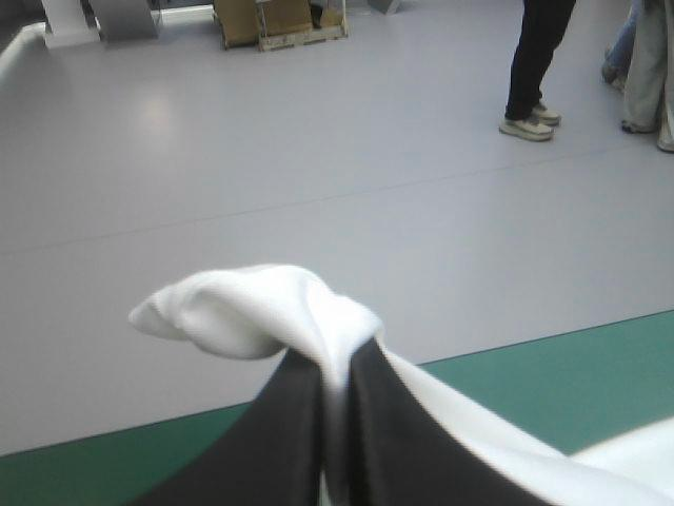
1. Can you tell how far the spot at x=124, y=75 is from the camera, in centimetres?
378.6 centimetres.
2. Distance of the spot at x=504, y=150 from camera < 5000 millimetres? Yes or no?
Yes.
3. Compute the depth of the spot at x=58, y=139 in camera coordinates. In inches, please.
116.3 inches.
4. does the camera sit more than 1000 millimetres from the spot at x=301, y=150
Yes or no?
Yes.
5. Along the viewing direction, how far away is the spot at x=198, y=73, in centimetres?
373.1 centimetres.
